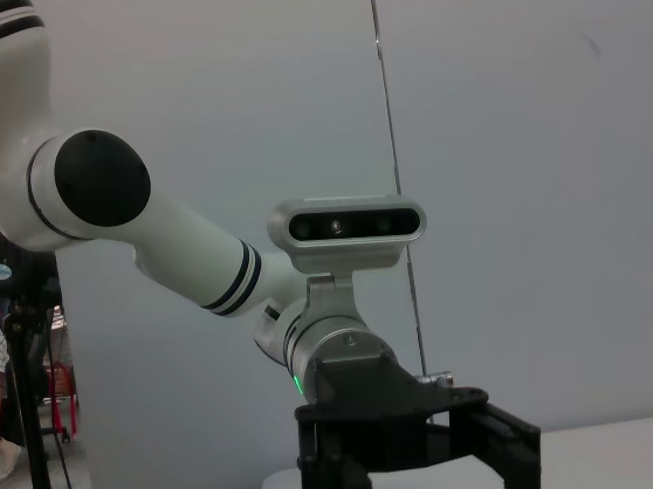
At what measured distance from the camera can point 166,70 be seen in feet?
2.60

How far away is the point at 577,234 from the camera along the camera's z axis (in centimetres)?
82.2

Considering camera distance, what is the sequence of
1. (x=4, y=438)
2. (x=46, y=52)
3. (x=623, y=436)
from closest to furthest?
(x=46, y=52) → (x=623, y=436) → (x=4, y=438)

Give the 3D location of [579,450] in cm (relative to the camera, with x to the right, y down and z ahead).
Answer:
(27.3, 22.3, 76.8)

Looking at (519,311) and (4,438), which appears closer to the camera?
(519,311)

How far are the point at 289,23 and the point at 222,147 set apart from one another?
0.510ft

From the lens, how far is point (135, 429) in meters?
0.81

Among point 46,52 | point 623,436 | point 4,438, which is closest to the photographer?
point 46,52

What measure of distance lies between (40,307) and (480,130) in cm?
111.7

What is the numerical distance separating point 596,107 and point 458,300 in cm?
26.8

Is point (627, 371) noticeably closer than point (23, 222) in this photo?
No

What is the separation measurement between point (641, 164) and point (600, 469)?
13.53 inches

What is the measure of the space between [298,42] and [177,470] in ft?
1.66

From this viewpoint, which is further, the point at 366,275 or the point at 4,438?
the point at 4,438

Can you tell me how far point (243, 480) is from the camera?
0.81 meters

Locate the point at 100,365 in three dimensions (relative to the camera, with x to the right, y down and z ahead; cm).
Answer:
(-25.6, 13.7, 80.4)

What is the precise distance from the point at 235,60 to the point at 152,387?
0.38m

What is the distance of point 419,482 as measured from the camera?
0.74 metres

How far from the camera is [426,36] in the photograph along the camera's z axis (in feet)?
2.63

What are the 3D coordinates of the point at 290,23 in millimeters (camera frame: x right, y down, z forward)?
(-40, -244, 793)

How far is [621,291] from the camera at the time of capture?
32.54 inches

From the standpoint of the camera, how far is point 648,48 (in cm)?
80.8

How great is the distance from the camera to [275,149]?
2.634 feet
